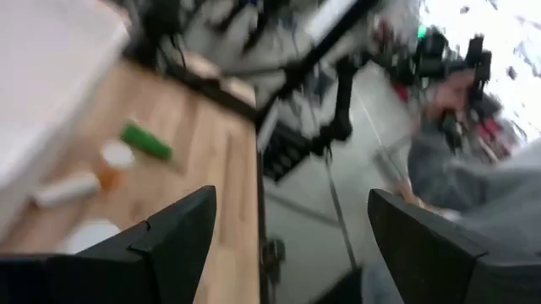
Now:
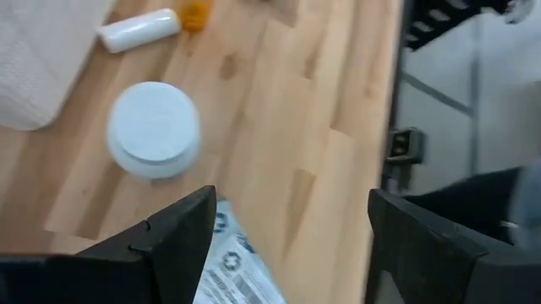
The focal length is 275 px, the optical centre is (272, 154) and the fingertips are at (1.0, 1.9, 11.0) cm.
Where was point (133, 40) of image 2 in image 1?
[61, 196]
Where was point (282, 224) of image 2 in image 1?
out of view
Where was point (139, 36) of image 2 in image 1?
[66, 193]
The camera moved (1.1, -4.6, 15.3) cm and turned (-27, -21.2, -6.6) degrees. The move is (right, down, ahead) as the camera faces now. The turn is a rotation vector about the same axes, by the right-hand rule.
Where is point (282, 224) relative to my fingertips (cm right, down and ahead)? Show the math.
Same point in image 1: out of view, so can't triangulate
Estimated depth ≈ 32.8 cm
Right of the camera = (x - centre x) · depth / focal length = (282 - 272) · 32.8 / 275 = 1.2 cm
Down from the camera = (y - centre y) · depth / focal length = (224 - 154) · 32.8 / 275 = 8.3 cm
Offset = (right, down, depth) - fingertips = (1.2, 8.3, 32.8) - (1.0, 1.9, 11.0) = (0.2, 6.4, 21.8) cm
Would closing now pinch that exact spot? no
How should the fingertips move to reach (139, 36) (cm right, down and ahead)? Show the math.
Same point in image 1: (66, 193)
Lens distortion: small
Without the rotation = (66, 193) rotated by (27, 21.2, 6.6) degrees = (193, 47)
Shift in x = 193 - 139 = 54 px
Pixels from centre = 193 - 272 = -79 px
Depth = (focal length · move right - pixels from centre · move ahead) / shift = (275 · 1.1 - (-79) · 15.3) / 54 = (302.5 - (-1208.7)) / 54 = 1511.2 / 54 = 28.0 cm
Right of the camera ≈ -13.6 cm
Down from the camera ≈ -12.2 cm
Offset = (right, down, depth) - fingertips = (-13.6, -12.2, 28.0) - (1.0, 1.9, 11.0) = (-14.6, -14.1, 17.0) cm
Would closing now pinch that exact spot? no
